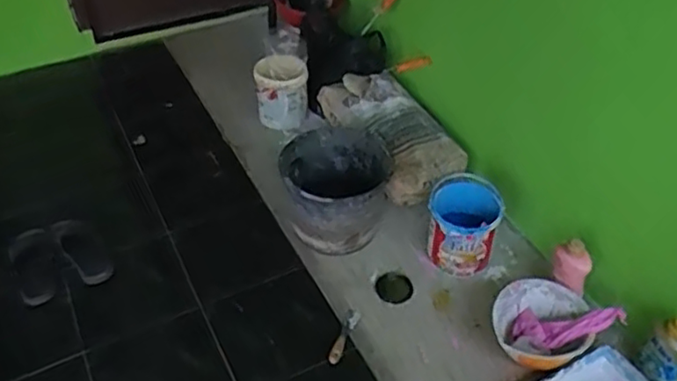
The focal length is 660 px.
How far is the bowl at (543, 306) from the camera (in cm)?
156.9
